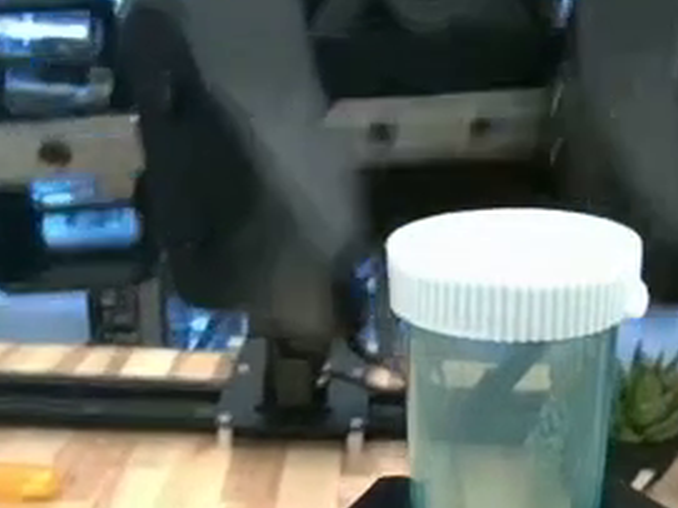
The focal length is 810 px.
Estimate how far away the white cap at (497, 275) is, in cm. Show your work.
Actual size ≈ 2.6 cm
Endpoints: (389, 275), (639, 275)
Size in the image = 639 - 389 = 250 px
Depth = focal length · actual size / size in the image = 810 · 2.6 / 250 = 8.4 cm
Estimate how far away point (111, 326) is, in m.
2.50
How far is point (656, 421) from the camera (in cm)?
59.9
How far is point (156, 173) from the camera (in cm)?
14.0
